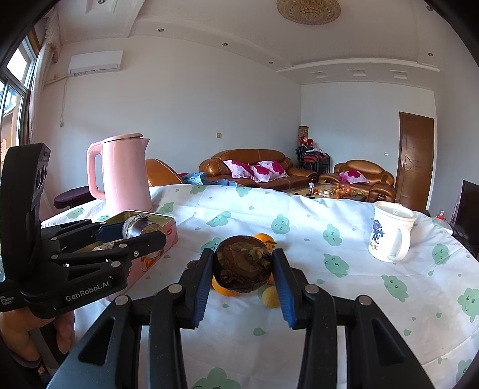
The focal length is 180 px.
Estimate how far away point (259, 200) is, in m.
0.462
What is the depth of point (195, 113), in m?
2.565
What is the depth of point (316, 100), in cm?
380.6
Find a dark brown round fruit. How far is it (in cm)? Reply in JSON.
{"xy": [242, 268], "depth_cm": 10.6}
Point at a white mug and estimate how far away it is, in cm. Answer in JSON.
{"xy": [389, 241], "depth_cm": 24.5}
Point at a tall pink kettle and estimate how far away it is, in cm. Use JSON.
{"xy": [123, 166], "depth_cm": 38.6}
